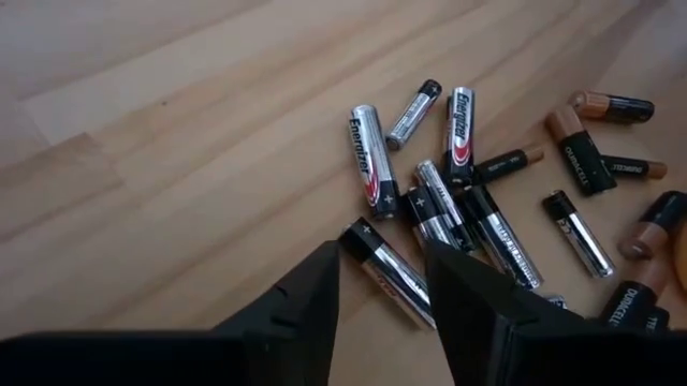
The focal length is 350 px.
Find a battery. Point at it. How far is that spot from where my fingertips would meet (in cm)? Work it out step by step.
Where the fingertips would meet: pixel (377, 257), depth ≈ 11.0 cm
Battery: pixel (378, 176), depth ≈ 14.1 cm
Ahead = object depth - fingertip depth = 14.1 - 11.0 = 3.1 cm
Right of the fingertips ≈ 0.3 cm
Down from the fingertips ≈ -2.7 cm
Distance = sqrt(ahead^2 + right^2 + down^2) = sqrt(3.1^2 + 0.3^2 + (-2.7)^2) = 4.1 cm
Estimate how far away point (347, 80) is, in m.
0.17
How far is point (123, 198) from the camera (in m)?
0.13
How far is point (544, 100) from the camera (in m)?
0.20
